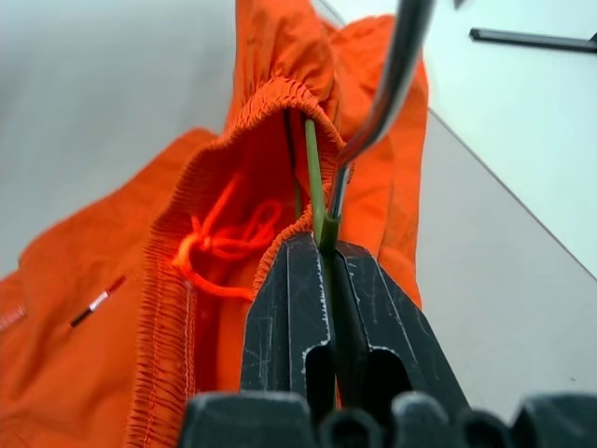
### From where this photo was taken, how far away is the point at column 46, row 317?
18.9 cm

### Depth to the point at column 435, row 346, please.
6.2 cm

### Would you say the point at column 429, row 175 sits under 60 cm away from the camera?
Yes

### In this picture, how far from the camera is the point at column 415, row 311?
6.7 cm

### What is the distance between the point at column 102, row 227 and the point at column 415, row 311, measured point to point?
20.6 cm

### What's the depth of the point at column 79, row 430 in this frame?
17.0 cm

